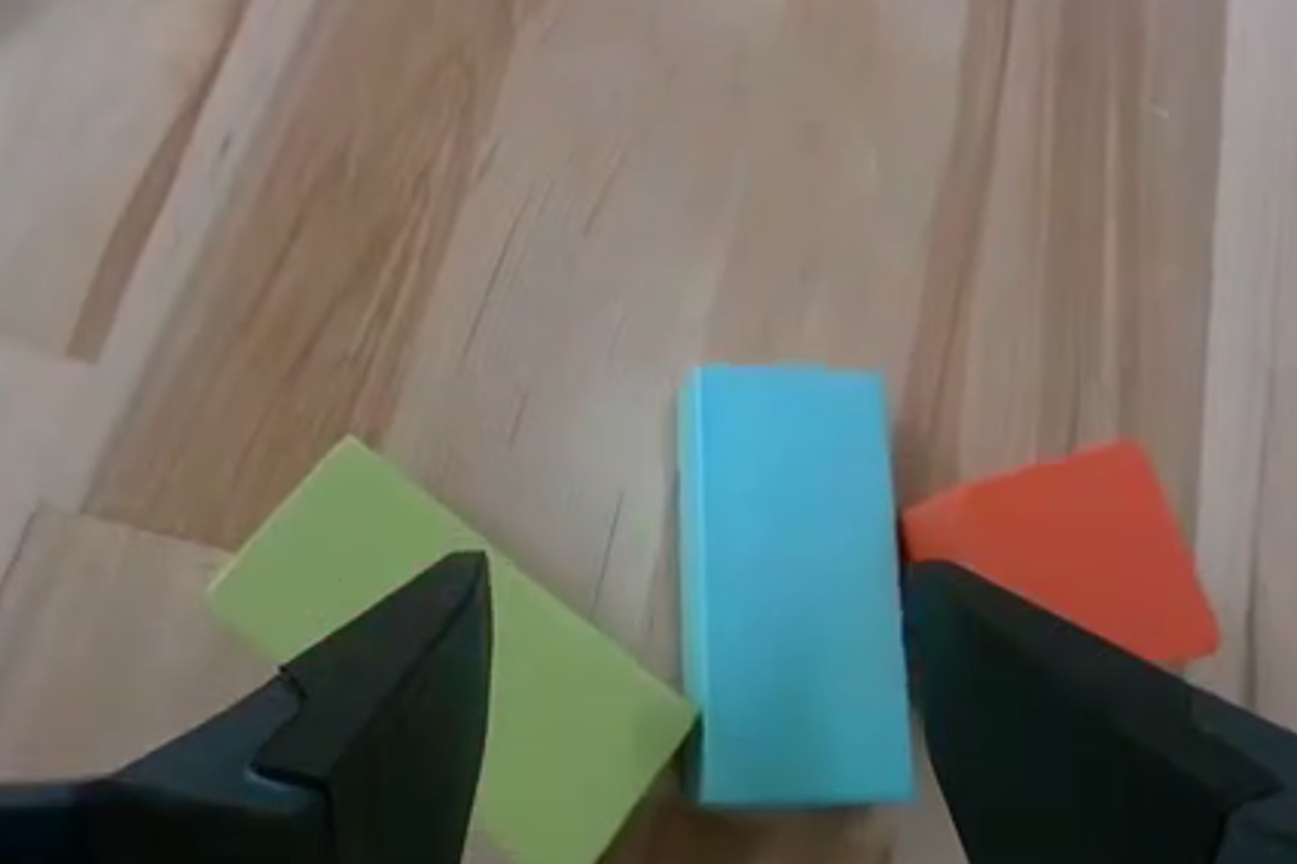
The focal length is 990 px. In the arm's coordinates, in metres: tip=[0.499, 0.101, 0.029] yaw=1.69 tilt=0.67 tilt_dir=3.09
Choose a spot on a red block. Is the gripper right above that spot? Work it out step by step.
Red block: at (1066, 551)
Going straight down, the gripper lands at: (690, 635)
Error right in the image ≈ 0.047 m
Error up in the image ≈ 0.009 m
Image right, in the arm's axes = (cos(yaw), sin(yaw)) = (cos(1.69), sin(1.69)) = (-0.119, 0.993)
Image up, in the arm's axes = (-sin(yaw), cos(yaw)) = (-0.993, -0.119)
Move = error right · image right + error up · image up = 0.047 · (-0.119, 0.993) + 0.009 · (-0.993, -0.119) = (-0.015, 0.046) m
Goal = tip + move = (0.499, 0.101) + (-0.015, 0.046) = (0.484, 0.147) m
Distance to move = √((-0.015)² + 0.046²) = 0.048 m
Lined up (within 0.02 m)? 0.048 ≥ 0.02, so no
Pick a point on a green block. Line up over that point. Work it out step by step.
Green block: at (559, 722)
Going straight down, the gripper lands at: (690, 635)
Error right in the image ≈ -0.017 m
Error up in the image ≈ -0.012 m
Image right, in the arm's axes = (cos(yaw), sin(yaw)) = (cos(1.69), sin(1.69)) = (-0.119, 0.993)
Image up, in the arm's axes = (-sin(yaw), cos(yaw)) = (-0.993, -0.119)
Move = error right · image right + error up · image up = -0.017 · (-0.119, 0.993) + (-0.012) · (-0.993, -0.119) = (0.014, -0.015) m
Goal = tip + move = (0.499, 0.101) + (0.014, -0.015) = (0.513, 0.086) m
Distance to move = √(0.014² + (-0.015)²) = 0.021 m
Lined up before the move (within 0.02 m)? 0.021 ≥ 0.02, so no
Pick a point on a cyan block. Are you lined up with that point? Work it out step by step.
Cyan block: at (791, 581)
Going straight down, the gripper lands at: (690, 635)
Error right in the image ≈ 0.015 m
Error up in the image ≈ 0.007 m
Image right, in the arm's axes = (cos(yaw), sin(yaw)) = (cos(1.69), sin(1.69)) = (-0.119, 0.993)
Image up, in the arm's axes = (-sin(yaw), cos(yaw)) = (-0.993, -0.119)
Move = error right · image right + error up · image up = 0.015 · (-0.119, 0.993) + 0.007 · (-0.993, -0.119) = (-0.009, 0.014) m
Goal = tip + move = (0.499, 0.101) + (-0.009, 0.014) = (0.490, 0.115) m
Distance to move = √((-0.009)² + 0.014²) = 0.017 m
Lined up (within 0.02 m)? 0.017 < 0.02, so yes
